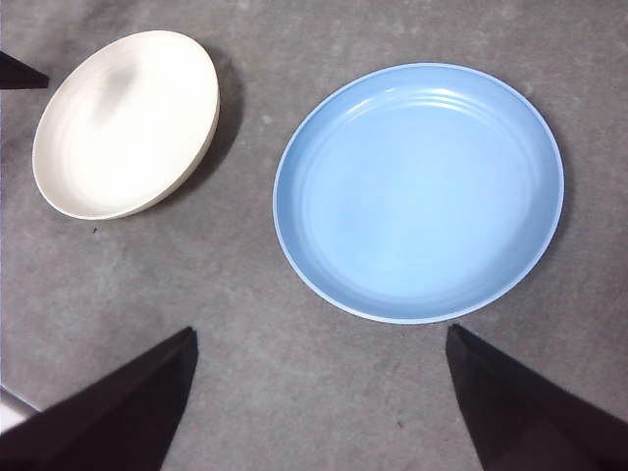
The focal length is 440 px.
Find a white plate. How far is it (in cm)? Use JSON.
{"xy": [126, 122], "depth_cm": 43.5}
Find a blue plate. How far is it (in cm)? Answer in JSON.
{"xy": [421, 191], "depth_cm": 32.7}
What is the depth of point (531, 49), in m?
0.351
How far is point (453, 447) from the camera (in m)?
0.271
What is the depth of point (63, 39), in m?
0.525
